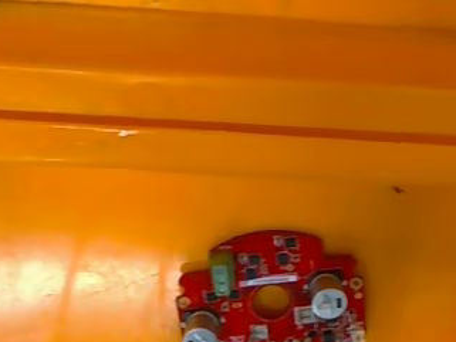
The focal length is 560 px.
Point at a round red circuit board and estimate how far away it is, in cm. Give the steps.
Location: (269, 312)
Edge pixels: (181, 322), (364, 302)
Apparent size = sqrt((364 - 181)^2 + (322 - 302)^2) = 184 px
Actual size ≈ 9.0 cm
Distance = focal length * actual size / apparent size = 560 * 9.0 / 184 = 27.4 cm
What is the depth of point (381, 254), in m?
0.274
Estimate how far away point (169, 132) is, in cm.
17.3
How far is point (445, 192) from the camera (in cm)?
26.2
